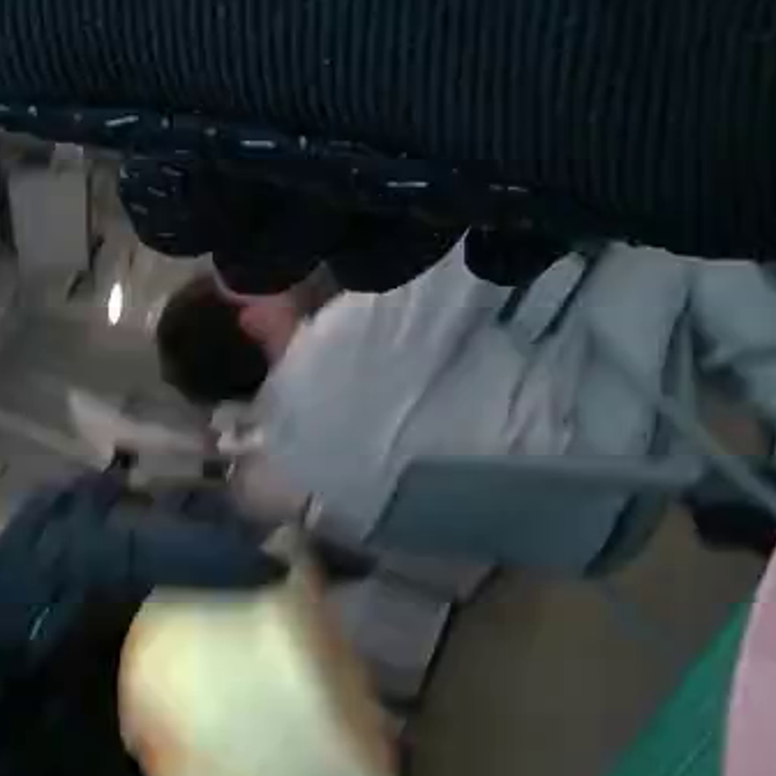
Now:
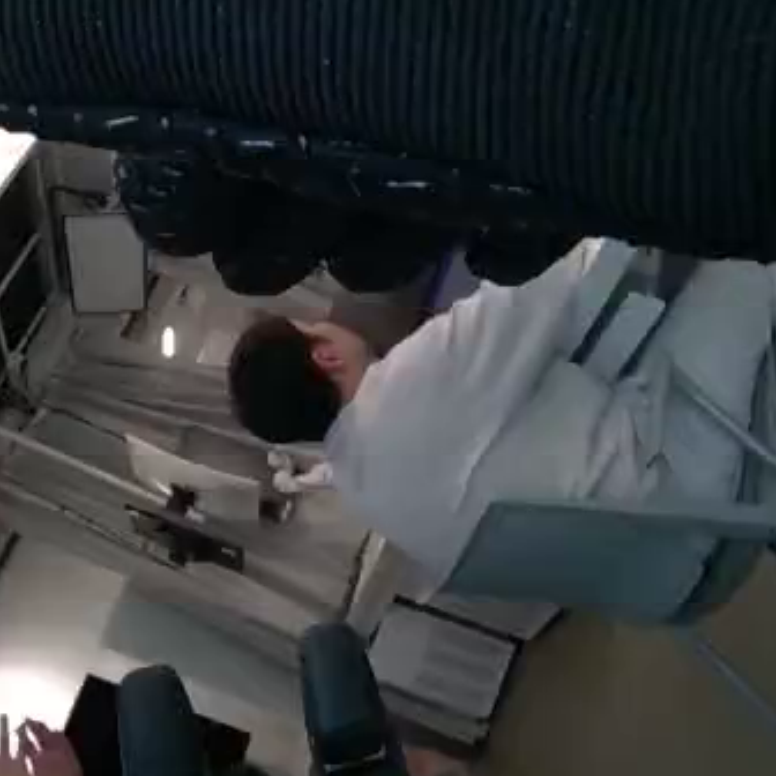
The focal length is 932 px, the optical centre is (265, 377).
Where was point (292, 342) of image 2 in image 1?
[223, 306]
